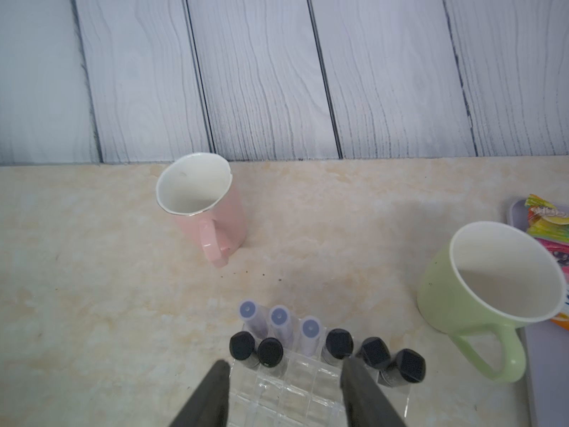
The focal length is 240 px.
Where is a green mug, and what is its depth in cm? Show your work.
Location: (500, 263)
Opposite edges: (458, 349), (526, 234)
Size in pixels = sqrt((526 - 458)**2 + (349 - 234)**2) = 134 px
Actual size ~ 11.5 cm
Depth = focal length * actual size / size in pixels = 240 * 11.5 / 134 = 20.6 cm
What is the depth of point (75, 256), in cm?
33.9
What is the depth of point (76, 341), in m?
0.282
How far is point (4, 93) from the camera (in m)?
0.368
